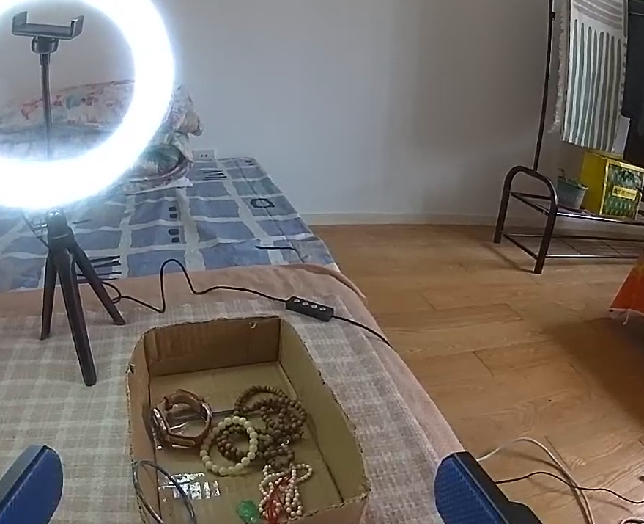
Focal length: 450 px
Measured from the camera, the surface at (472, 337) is 126 centimeters away.
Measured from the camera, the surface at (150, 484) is 32 centimeters away.
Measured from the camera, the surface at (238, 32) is 156 centimeters away.
